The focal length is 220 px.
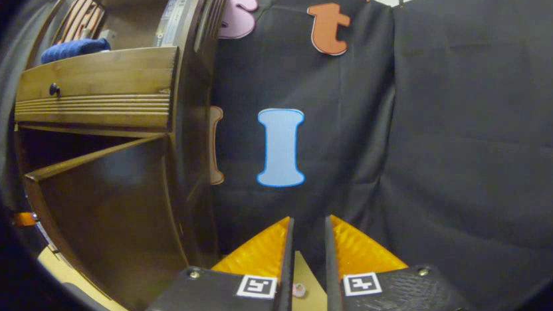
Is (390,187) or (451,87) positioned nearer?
(451,87)

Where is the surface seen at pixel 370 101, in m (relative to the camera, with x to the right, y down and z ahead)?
(0.314, -0.203, 0.640)

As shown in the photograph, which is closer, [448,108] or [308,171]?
[448,108]

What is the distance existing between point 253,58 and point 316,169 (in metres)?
0.436

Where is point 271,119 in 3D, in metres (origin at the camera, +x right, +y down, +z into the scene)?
(-0.016, -0.118, 0.621)

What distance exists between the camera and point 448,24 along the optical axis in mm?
372

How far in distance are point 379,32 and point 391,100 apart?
1.043ft

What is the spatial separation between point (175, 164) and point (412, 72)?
2.402 feet

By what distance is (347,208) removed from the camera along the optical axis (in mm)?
721

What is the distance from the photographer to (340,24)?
592mm

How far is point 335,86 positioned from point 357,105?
107 mm

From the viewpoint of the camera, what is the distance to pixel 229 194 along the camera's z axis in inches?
25.38

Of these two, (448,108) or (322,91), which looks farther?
(322,91)

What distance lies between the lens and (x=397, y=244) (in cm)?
57.4

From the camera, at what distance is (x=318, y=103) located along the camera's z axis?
0.633m

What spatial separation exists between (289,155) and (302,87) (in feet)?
0.788

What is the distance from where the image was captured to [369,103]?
0.641 m

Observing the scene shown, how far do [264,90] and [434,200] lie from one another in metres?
0.620

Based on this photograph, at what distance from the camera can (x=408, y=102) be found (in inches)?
22.81

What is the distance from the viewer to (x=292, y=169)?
0.658 m

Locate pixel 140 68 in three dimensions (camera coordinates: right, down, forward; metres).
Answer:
(-0.207, -0.132, 0.242)
